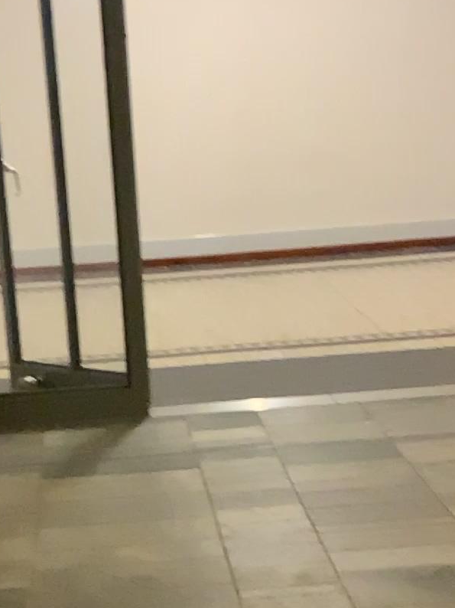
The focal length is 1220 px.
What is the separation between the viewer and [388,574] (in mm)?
3454

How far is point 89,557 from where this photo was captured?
3.67 meters

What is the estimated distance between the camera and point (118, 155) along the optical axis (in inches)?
196

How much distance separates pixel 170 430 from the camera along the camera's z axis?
482 centimetres

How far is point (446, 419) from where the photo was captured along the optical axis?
4.81 m
